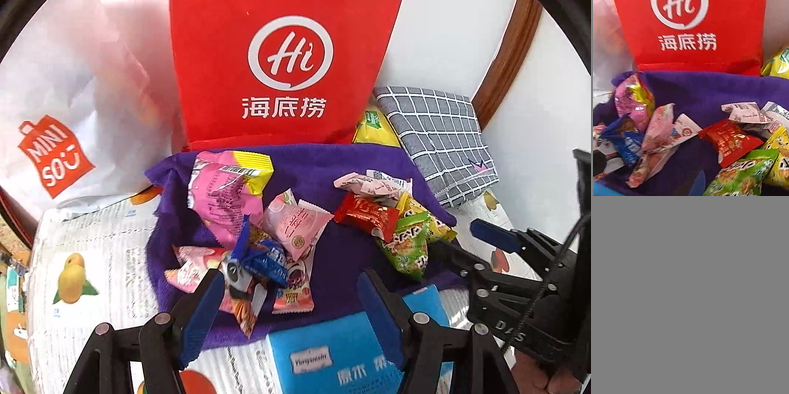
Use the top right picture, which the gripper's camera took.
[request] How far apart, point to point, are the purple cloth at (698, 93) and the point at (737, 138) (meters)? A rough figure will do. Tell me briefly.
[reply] The purple cloth at (698, 93) and the point at (737, 138) sit about 0.12m from each other.
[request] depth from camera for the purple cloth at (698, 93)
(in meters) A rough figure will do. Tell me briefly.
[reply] The camera is separated from the purple cloth at (698, 93) by 0.30m.
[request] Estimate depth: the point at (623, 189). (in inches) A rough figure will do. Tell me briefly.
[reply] Relative to the camera, the point at (623, 189) sits at a depth of 7in.
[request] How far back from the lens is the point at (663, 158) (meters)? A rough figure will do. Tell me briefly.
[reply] The distance between the lens and the point at (663, 158) is 0.22m.
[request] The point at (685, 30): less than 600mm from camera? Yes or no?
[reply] Yes.
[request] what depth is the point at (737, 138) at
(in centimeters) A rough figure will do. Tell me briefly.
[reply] The depth of the point at (737, 138) is 20cm.
